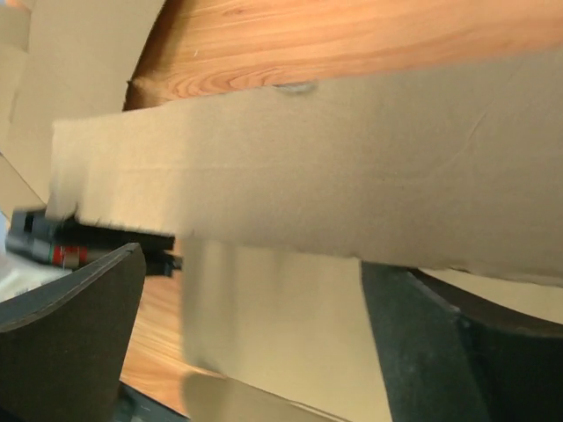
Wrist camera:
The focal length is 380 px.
Query: In three-dimensional space, how far apart are pixel 423,278 and pixel 486,195?
A: 2.7 cm
B: 1.2 cm
C: 0.6 cm
Result: A: 2.7 cm
Query: How far into the scene is pixel 64,384, counting from the camera?
A: 8.4 cm
B: 15.5 cm
Result: A: 8.4 cm
Query: Give the depth of pixel 486,195 relative to the camera.
A: 34.5 cm
B: 10.1 cm
C: 18.6 cm
D: 5.5 cm
Result: B: 10.1 cm
Query: Is distance camera to pixel 217,113 smaller than 7 cm?
A: No
B: Yes
Result: A: No
Query: Tell which is farther away: pixel 149,343 or pixel 423,278.
A: pixel 423,278
B: pixel 149,343
Result: B: pixel 149,343
Query: Determine whether pixel 69,309 is positioned farther from the camera than pixel 366,32.
A: No
B: Yes
Result: A: No
Query: distance pixel 69,309 and pixel 217,113
A: 35.2 cm
B: 18.1 cm
C: 9.3 cm
Result: C: 9.3 cm
